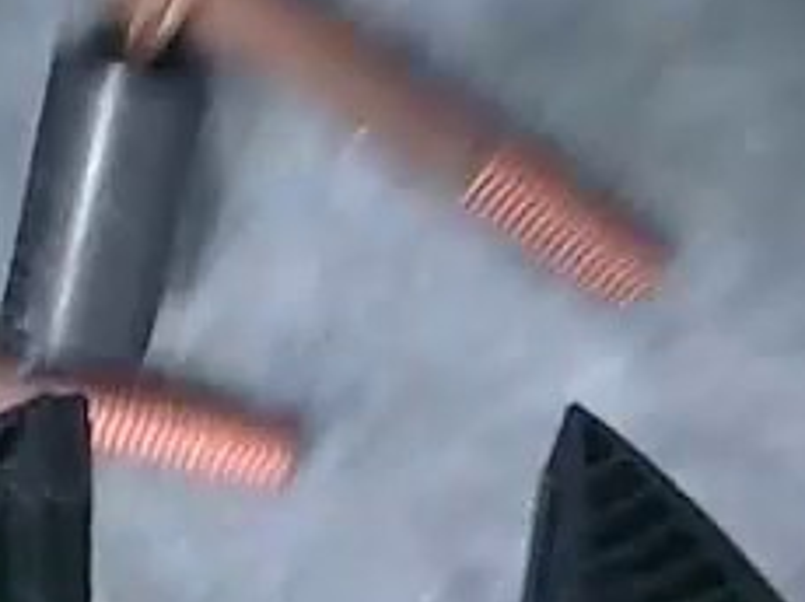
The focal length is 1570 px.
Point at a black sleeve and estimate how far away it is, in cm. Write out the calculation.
Pixel: (106, 201)
Opposite edges: (73, 362), (141, 55)
Span in the image = sqrt((141 - 73)**2 + (362 - 55)**2) = 314 px
Actual span ~ 3.6 cm
Depth = focal length * actual span / span in the image = 1570 * 3.6 / 314 = 18.0 cm
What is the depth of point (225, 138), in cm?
18.5
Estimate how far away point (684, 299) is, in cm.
19.1
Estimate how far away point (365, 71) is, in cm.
17.3
